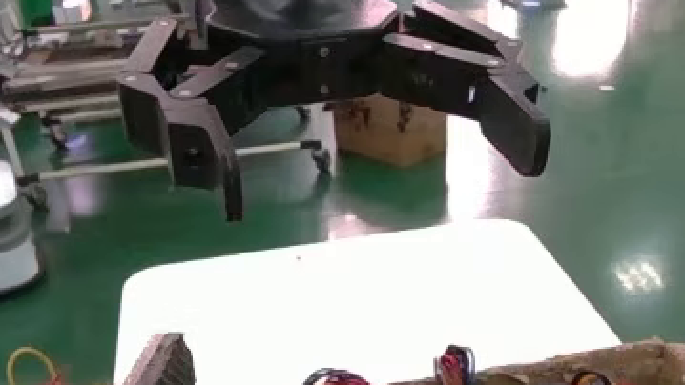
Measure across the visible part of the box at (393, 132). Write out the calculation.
Actual size ≈ 47.1 cm
Edge pixels: (335, 118), (444, 145)
Size in pixels = sqrt((444 - 335)^2 + (145 - 118)^2) = 112 px
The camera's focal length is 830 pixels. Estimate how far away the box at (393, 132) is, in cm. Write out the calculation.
Distance = focal length * actual size / size in pixels = 830 * 47.1 / 112 = 349.0 cm
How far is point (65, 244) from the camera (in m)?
2.877
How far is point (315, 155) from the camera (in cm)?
340.6
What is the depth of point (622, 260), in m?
2.670
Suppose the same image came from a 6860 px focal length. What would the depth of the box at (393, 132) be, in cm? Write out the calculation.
Distance = focal length * actual size / size in pixels = 6860 * 47.1 / 112 = 2884.9 cm
